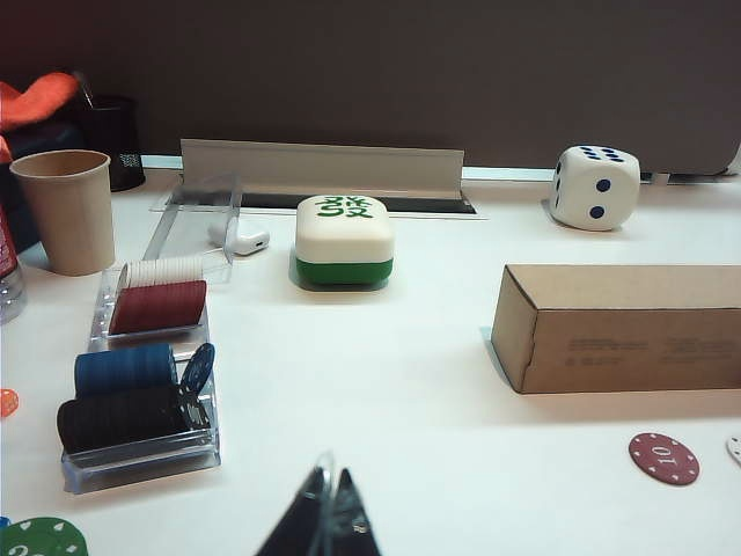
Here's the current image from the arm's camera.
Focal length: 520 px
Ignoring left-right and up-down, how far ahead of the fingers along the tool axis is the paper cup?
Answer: about 13.1 in
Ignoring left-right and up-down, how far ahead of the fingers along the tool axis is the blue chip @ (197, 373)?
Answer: about 6.9 in
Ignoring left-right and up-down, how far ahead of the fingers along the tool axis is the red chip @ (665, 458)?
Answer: about 6.2 in
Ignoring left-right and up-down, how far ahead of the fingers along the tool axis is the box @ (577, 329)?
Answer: about 8.5 in
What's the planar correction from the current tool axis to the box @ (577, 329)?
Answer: right by 5.2 in, down by 4.4 in
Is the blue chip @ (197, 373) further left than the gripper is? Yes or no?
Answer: yes
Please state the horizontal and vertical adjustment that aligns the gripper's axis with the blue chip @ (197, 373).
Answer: left by 3.9 in, down by 4.6 in
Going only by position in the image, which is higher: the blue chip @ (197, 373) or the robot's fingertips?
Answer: the blue chip @ (197, 373)
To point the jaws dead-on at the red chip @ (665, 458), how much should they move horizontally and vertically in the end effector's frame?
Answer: right by 6.9 in, down by 6.4 in
